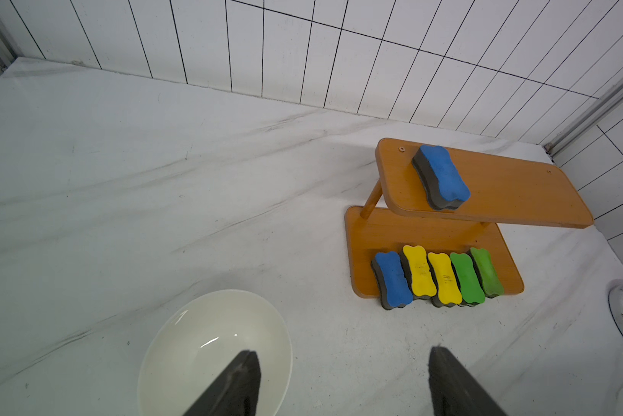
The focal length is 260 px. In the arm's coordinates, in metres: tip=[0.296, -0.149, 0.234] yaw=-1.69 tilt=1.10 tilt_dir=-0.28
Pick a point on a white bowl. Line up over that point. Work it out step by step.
White bowl: pixel (194, 352)
Spot straight below the gripper: (282, 385)
Gap right in the image ≈ -0.086 m
Gap up in the image ≈ 0.029 m
Image right, in the arm's axes = (cos(yaw), sin(yaw)) = (cos(-1.69), sin(-1.69)) = (-0.119, -0.993)
Image up, in the arm's axes = (-sin(yaw), cos(yaw)) = (0.993, -0.119)
Move = gap right × image right + gap up × image up = -0.086 × (-0.119, -0.993) + 0.029 × (0.993, -0.119) = (0.039, 0.082) m
New position = tip + move = (0.296, -0.149) + (0.039, 0.082) = (0.335, -0.067) m
Distance to move = √(0.039² + 0.082²) = 0.091 m
Lined up before the move (within 0.02 m)? 0.091 ≥ 0.02, so no
